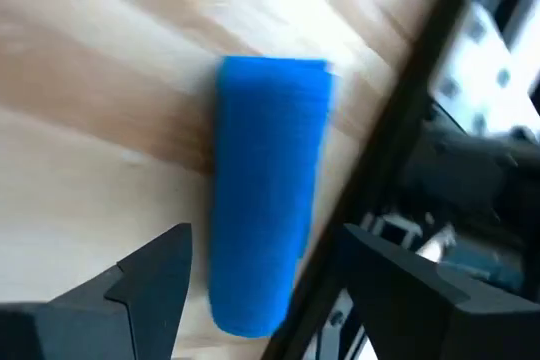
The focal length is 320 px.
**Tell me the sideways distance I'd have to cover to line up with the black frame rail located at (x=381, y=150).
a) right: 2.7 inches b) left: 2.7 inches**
a)

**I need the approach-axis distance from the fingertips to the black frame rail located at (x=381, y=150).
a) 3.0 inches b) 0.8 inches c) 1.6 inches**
a)

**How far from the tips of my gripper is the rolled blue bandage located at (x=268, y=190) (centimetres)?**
1.6 centimetres

